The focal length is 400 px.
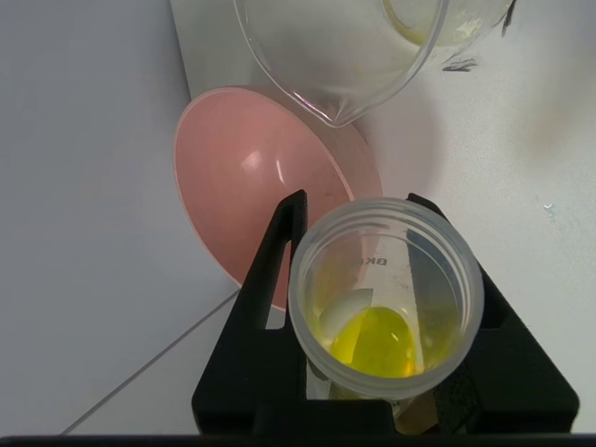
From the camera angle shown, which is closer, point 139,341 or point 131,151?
point 131,151

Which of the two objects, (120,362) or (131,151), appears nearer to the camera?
(131,151)

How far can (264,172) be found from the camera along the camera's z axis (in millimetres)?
301

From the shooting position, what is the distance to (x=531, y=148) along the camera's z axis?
203mm

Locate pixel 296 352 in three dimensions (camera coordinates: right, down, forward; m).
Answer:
(0.000, 0.024, 0.074)

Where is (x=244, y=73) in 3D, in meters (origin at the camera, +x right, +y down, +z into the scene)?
(-0.039, -0.111, 0.298)

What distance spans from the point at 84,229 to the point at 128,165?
5.8 cm

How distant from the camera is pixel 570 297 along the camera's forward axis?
8.92 inches

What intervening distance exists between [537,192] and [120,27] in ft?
0.962

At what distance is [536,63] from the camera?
0.605ft

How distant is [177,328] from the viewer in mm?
412

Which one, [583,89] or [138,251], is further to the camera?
[138,251]

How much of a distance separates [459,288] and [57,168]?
0.286m

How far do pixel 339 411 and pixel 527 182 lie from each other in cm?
19.9

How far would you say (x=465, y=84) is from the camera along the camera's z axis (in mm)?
209

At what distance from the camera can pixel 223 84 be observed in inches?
12.46

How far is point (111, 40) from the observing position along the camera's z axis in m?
0.285

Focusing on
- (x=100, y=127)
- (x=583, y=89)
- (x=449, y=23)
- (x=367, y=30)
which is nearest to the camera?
(x=583, y=89)

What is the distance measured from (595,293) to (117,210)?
334 millimetres

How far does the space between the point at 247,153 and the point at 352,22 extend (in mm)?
116

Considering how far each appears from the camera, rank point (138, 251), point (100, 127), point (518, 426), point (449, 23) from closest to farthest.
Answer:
1. point (518, 426)
2. point (449, 23)
3. point (100, 127)
4. point (138, 251)

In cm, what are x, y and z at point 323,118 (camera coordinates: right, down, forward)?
(1.0, -4.0, 15.1)

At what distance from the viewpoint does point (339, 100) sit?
5.97 inches
